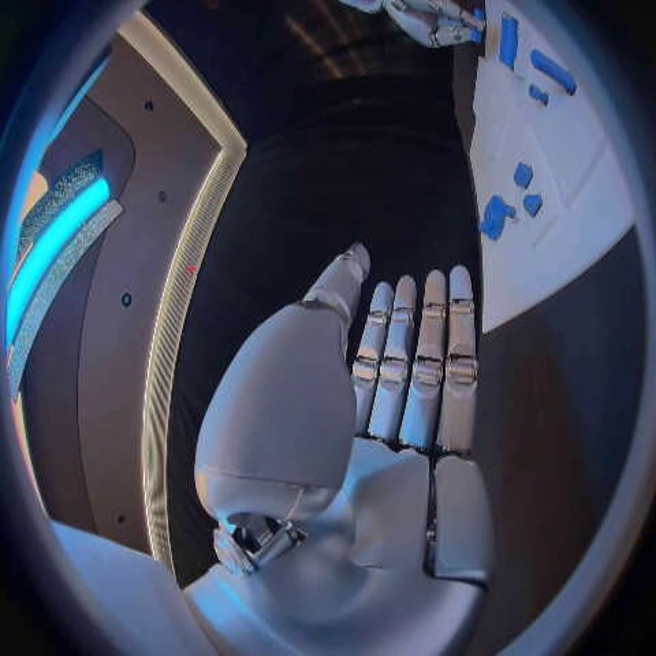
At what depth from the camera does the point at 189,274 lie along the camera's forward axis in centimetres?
124.5

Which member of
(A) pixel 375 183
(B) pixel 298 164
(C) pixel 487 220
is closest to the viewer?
(C) pixel 487 220

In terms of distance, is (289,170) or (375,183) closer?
(375,183)

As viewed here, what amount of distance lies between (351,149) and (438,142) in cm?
50.3

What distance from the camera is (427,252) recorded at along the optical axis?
627mm

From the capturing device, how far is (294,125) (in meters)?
1.256

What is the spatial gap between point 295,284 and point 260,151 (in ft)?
4.808

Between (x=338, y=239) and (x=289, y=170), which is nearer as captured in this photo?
(x=338, y=239)

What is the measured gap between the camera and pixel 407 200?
2.322 feet

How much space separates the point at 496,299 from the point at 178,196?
196.5 cm

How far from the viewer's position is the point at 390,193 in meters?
0.752

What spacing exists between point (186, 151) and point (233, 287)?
1.256 m

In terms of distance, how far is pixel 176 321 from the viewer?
1.165 metres

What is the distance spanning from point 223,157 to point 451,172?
1937 mm

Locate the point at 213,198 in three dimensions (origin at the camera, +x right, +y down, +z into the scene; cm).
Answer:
(-106.3, -95.7, 137.3)

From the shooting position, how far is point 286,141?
1281 millimetres

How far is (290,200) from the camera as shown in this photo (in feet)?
3.347

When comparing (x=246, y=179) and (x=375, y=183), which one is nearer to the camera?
(x=375, y=183)

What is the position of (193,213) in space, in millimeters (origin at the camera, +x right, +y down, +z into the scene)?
(-1161, -785, 1235)

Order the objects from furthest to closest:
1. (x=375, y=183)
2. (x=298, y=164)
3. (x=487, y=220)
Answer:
(x=298, y=164) → (x=375, y=183) → (x=487, y=220)

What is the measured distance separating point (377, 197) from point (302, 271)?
1.479ft

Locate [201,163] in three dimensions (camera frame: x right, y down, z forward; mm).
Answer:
(-1174, -1218, 1221)

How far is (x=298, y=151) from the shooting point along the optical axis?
1150 millimetres
